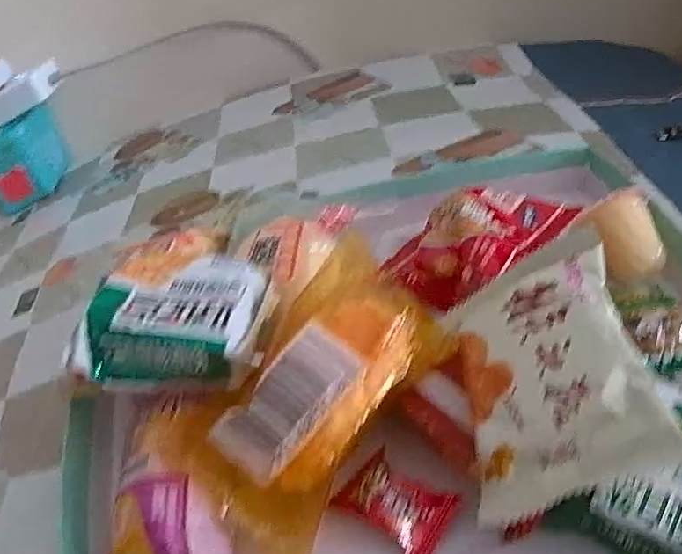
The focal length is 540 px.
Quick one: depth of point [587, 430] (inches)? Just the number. 5.4
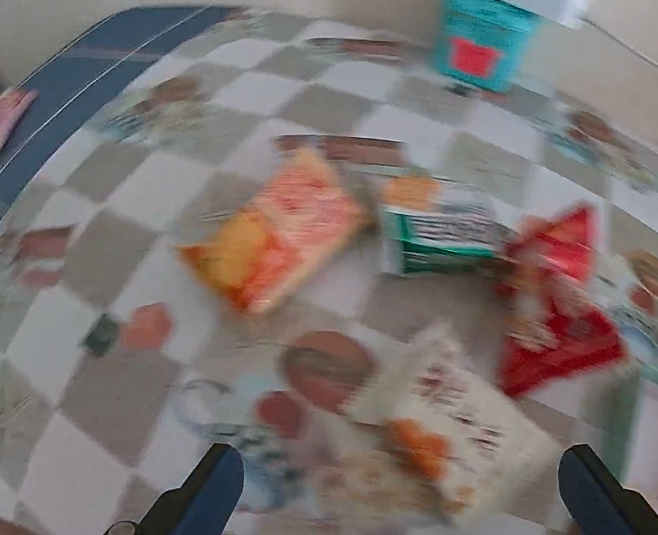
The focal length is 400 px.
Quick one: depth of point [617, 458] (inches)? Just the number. 5.6
